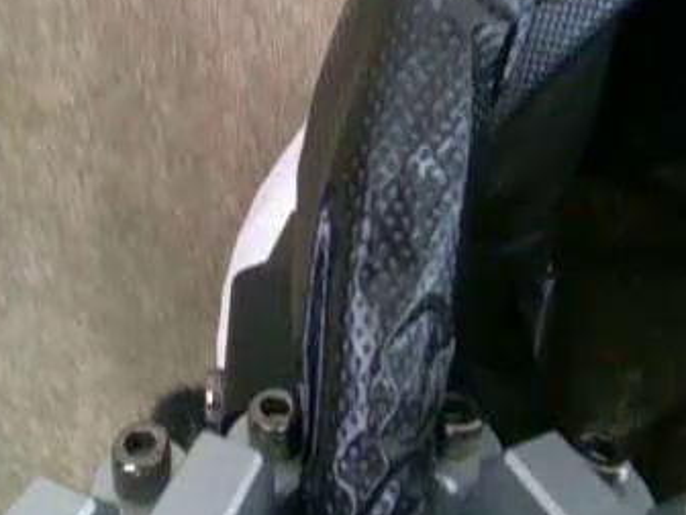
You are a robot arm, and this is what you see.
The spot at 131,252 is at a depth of 33.6 centimeters.
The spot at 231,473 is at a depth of 8.2 centimeters.
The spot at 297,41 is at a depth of 39.1 centimeters.
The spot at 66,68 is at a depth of 32.1 centimeters.
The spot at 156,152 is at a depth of 34.5 centimeters.
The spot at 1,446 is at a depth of 30.0 centimeters.
